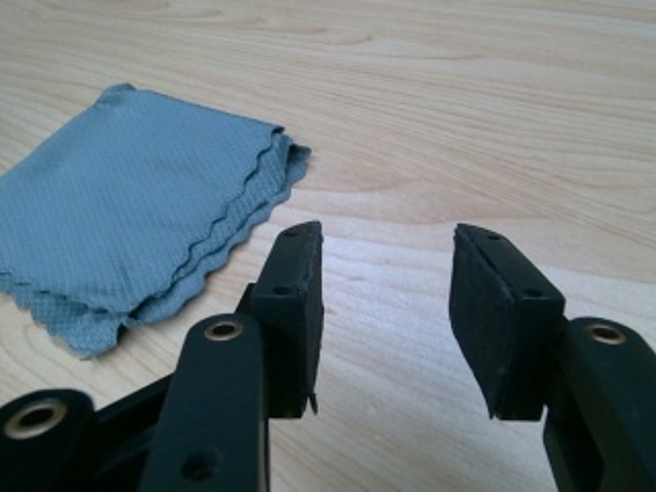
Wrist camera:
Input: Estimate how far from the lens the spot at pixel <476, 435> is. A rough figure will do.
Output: 5in
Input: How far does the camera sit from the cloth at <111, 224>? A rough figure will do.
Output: 8in
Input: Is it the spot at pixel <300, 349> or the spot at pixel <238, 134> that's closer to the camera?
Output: The spot at pixel <300, 349>
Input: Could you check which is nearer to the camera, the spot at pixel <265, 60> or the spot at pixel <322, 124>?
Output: The spot at pixel <322, 124>
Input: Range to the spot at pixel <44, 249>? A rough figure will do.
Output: 8in
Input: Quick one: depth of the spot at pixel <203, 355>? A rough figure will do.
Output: 3in
